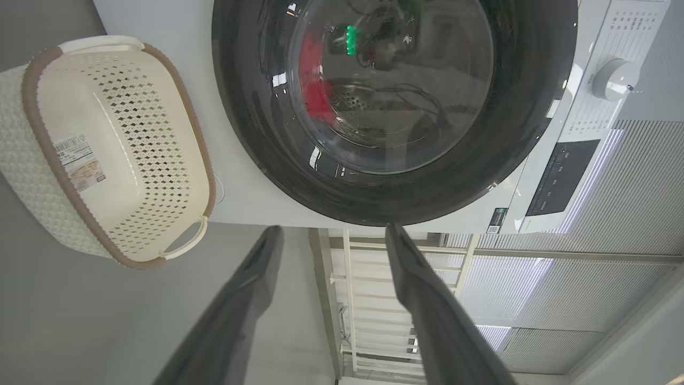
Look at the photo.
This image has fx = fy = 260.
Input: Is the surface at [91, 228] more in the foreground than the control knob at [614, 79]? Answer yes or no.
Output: yes
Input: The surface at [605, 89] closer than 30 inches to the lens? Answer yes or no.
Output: yes
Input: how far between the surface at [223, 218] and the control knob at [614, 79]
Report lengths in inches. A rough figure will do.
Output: 30 inches
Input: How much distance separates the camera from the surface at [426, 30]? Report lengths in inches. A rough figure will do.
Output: 15 inches
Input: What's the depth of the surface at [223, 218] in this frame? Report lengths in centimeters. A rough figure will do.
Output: 62 centimeters
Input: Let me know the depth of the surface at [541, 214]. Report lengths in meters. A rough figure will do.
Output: 0.51 meters
